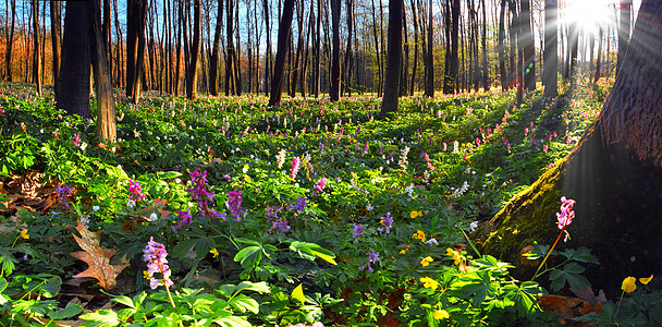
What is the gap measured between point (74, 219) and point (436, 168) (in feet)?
15.1

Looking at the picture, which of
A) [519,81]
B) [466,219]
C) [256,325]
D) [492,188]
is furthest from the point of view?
[519,81]

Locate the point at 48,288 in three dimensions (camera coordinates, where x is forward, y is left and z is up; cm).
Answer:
(187, 147, -65)

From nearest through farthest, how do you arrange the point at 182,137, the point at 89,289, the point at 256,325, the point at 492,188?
the point at 256,325 < the point at 89,289 < the point at 492,188 < the point at 182,137

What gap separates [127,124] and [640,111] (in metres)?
7.19

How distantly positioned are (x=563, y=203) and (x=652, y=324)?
667mm

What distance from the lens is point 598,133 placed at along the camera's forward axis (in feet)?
7.76

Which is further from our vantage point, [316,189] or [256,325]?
[316,189]

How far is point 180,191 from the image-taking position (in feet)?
10.0

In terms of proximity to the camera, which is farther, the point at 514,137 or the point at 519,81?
the point at 519,81

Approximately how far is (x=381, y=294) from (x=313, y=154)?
396 cm

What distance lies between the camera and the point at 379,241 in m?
2.39

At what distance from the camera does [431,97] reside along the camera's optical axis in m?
19.0

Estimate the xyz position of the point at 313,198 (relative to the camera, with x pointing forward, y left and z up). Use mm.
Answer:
(3928, 197, -387)

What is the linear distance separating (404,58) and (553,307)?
29520 millimetres

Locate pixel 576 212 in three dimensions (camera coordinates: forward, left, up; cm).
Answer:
(226, -155, -31)

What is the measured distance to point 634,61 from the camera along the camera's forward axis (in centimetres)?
223

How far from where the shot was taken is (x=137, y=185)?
276 centimetres

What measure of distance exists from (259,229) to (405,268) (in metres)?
0.98

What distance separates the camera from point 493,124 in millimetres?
8992

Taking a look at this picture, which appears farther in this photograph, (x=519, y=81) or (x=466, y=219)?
(x=519, y=81)

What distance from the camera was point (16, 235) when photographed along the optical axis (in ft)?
7.76

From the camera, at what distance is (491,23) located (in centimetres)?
3681
